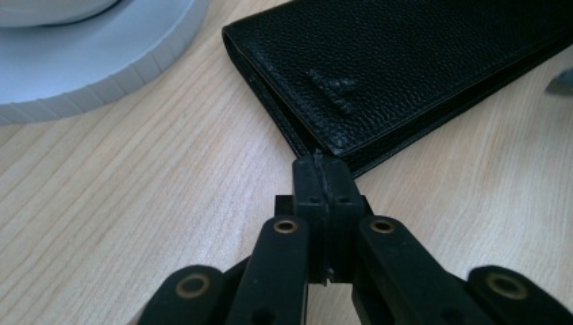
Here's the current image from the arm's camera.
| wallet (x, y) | [407, 69] |
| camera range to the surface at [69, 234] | 0.118 metres |
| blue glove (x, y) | Not found |
